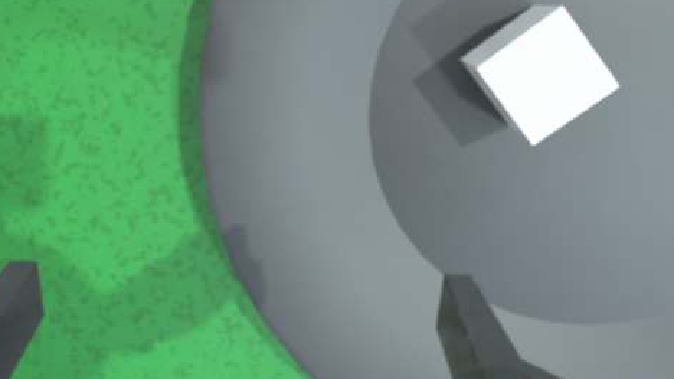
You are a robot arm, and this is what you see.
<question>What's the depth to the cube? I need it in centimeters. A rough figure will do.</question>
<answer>About 19 cm.</answer>
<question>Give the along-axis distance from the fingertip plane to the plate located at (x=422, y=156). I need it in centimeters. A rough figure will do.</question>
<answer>About 11 cm, forward only.</answer>
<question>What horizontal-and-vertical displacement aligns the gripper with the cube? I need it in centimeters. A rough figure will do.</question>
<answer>I'd say 8 cm right and 2 cm up.</answer>
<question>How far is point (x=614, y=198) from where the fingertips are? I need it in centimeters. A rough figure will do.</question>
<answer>Approximately 16 cm.</answer>
